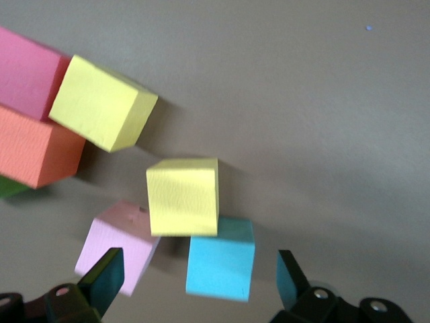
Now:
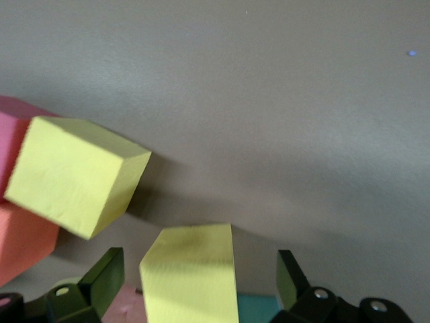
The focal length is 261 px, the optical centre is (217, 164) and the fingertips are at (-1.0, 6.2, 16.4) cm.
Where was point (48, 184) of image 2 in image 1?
[81, 108]
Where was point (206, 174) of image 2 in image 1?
[201, 117]
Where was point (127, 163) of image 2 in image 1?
[140, 96]
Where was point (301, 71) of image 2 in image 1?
[280, 37]
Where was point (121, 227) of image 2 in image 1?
[130, 157]
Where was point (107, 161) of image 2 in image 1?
[126, 92]
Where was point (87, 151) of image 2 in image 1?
[112, 84]
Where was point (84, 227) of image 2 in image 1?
[106, 142]
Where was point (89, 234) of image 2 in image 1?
[109, 148]
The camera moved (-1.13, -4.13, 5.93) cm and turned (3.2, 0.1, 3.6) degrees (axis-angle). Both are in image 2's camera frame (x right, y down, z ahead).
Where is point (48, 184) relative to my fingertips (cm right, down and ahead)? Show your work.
Same point in image 1: (81, 108)
Lens distortion: small
With the camera's turn undone = (81, 108) rotated by (-3.2, -0.1, -3.6) degrees = (79, 132)
Shift in y = 132 - 184 = -52 px
Pixels from centre = 132 - 164 = -32 px
Depth = (focal length · move down - pixels from centre · move ahead) / shift = (261 · (-4.13) - (-32) · 5.93) / (-52) = (-1077.93 - (-189.76)) / (-52) = -888.17 / (-52) = 17.1 cm
Right of the camera = (x - centre x) · depth / focal length = (48 - 217) · 17.1 / 261 = -11.1 cm
Down from the camera = (y - centre y) · depth / focal length = (184 - 164) · 17.1 / 261 = 1.3 cm
From the fingertips = (right, down, depth) - fingertips = (-11.1, 1.3, 17.1) - (-1.0, 6.2, 16.4) = (-10.1, -4.9, 0.7) cm
Between the fingers? no
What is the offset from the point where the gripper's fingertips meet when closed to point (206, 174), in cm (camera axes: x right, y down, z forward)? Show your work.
Same point in image 1: (201, 117)
Lens distortion: small
With the camera's turn undone = (201, 117) rotated by (-3.2, -0.1, -3.6) degrees = (198, 133)
Shift in y = 133 - 174 = -41 px
Pixels from centre = 133 - 164 = -31 px
Depth = (focal length · move down - pixels from centre · move ahead) / shift = (261 · (-4.13) - (-31) · 5.93) / (-41) = (-1077.93 - (-183.83)) / (-41) = -894.1 / (-41) = 21.8 cm
Right of the camera = (x - centre x) · depth / focal length = (206 - 217) · 21.8 / 261 = -0.9 cm
Down from the camera = (y - centre y) · depth / focal length = (174 - 164) · 21.8 / 261 = 0.8 cm
From the fingertips = (right, down, depth) - fingertips = (-0.9, 0.8, 21.8) - (-1.0, 6.2, 16.4) = (0.1, -5.4, 5.4) cm
Between the fingers? no
